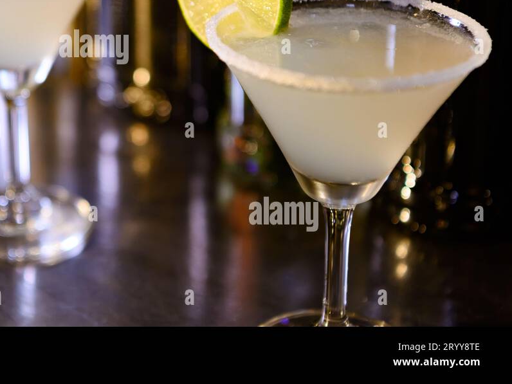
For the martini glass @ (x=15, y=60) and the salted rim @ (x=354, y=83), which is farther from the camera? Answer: the martini glass
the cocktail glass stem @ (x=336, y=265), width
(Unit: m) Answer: 0.009 m
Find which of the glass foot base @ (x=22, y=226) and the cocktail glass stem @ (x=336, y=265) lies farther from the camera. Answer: the glass foot base
